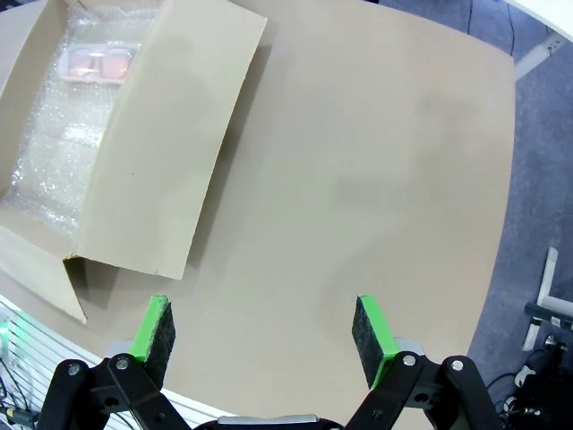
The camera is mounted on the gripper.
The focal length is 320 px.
Quick one: depth of pixel (269, 29)? Answer: 389 millimetres.
What depth does the camera see pixel (53, 362) at? Answer: 412 millimetres.
Say which is more distant from the camera: pixel (389, 384) or pixel (437, 209). Answer: Pixel (437, 209).
